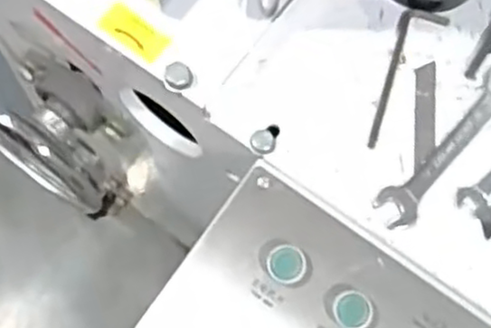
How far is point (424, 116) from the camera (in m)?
0.58
